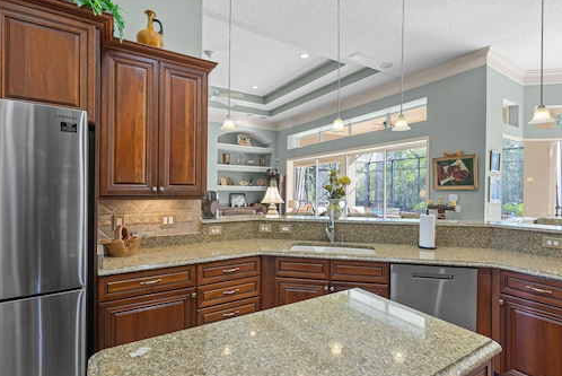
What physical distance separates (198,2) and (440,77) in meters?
3.64

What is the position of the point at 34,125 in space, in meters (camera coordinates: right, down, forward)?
(-1.18, -0.30, 1.58)

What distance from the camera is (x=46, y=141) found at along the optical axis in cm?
161

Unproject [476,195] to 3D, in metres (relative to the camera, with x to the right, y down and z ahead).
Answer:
(2.72, 0.11, 4.29)

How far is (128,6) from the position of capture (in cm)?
270

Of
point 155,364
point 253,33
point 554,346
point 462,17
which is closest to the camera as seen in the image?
point 155,364

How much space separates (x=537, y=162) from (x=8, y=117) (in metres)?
7.76

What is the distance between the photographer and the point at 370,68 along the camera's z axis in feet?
16.9

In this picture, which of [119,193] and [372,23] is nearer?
[119,193]

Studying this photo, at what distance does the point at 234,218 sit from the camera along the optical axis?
322 cm

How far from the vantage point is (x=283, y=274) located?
2552 mm

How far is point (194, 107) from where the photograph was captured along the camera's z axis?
8.73ft

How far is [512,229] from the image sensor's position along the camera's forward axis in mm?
2574

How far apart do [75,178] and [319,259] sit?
169 centimetres

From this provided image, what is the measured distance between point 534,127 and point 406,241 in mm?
3920

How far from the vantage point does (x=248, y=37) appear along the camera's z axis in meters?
4.46

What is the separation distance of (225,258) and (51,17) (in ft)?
5.95

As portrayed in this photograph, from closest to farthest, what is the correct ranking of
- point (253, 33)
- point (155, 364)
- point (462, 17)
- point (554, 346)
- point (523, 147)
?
1. point (155, 364)
2. point (554, 346)
3. point (462, 17)
4. point (253, 33)
5. point (523, 147)

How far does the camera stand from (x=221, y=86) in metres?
6.77

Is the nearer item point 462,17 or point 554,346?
point 554,346

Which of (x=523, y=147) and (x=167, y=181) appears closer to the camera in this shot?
(x=167, y=181)

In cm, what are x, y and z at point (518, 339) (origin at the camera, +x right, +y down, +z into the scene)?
(163, 103, 209)

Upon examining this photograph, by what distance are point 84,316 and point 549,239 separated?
320cm
